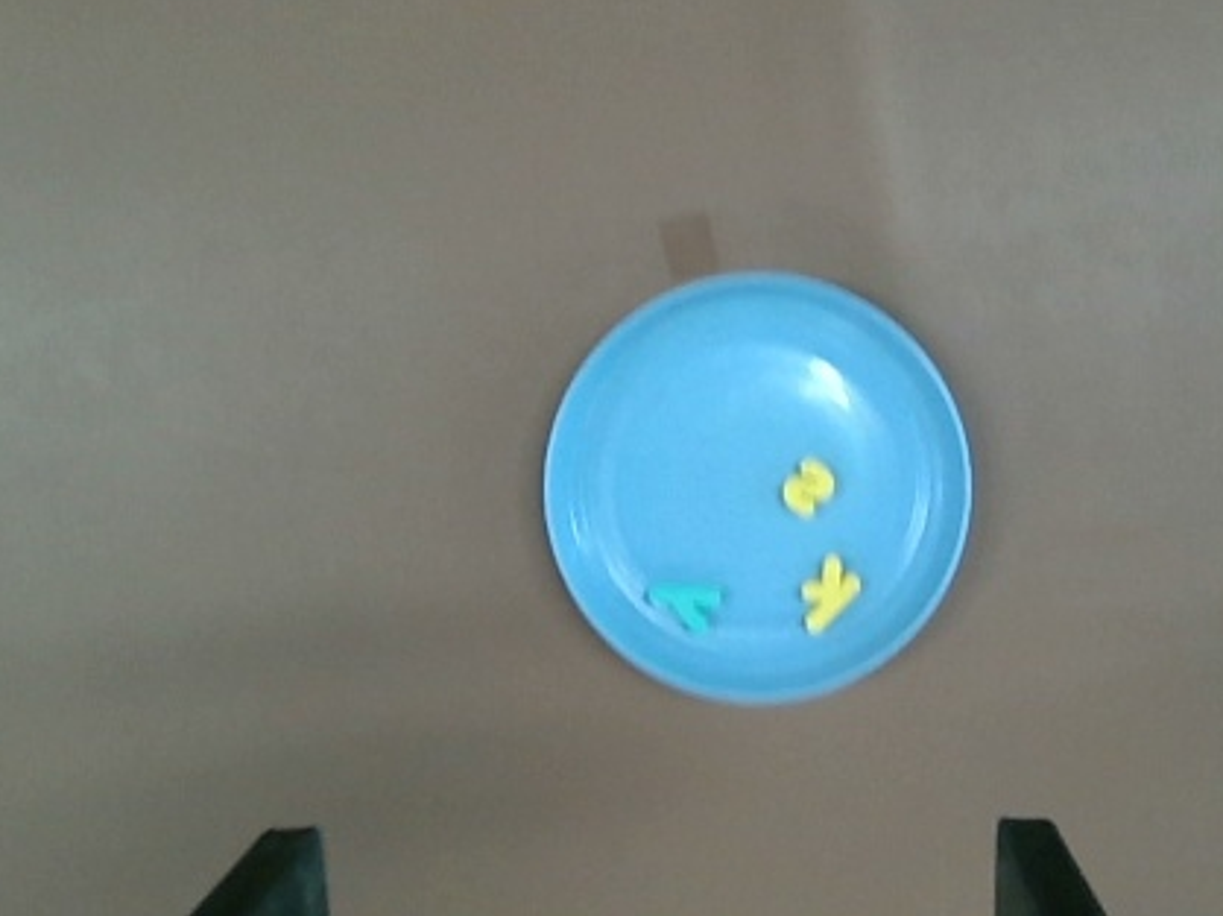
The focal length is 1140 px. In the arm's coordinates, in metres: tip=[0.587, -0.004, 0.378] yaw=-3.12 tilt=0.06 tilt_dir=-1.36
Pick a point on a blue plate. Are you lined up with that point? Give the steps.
Blue plate: pixel (671, 437)
Going straight down, the gripper lands at: (727, 522)
Gap right in the picture ≈ -0.025 m
Gap up in the picture ≈ 0.042 m
Picture right, in the arm's axes = (cos(yaw), sin(yaw)) = (cos(-3.12), sin(-3.12)) = (-1.000, -0.022)
Picture up, in the arm's axes = (-sin(yaw), cos(yaw)) = (0.022, -1.000)
Move = gap right · picture right + gap up · picture up = -0.025 · (-1.000, -0.022) + 0.042 · (0.022, -1.000) = (0.026, -0.041) m
New position = tip + move = (0.587, -0.004) + (0.026, -0.041) = (0.613, -0.045) m
Distance to move = √(0.026² + (-0.041)²) = 0.049 m
Lined up (within 0.02 m)? 0.049 ≥ 0.02, so no
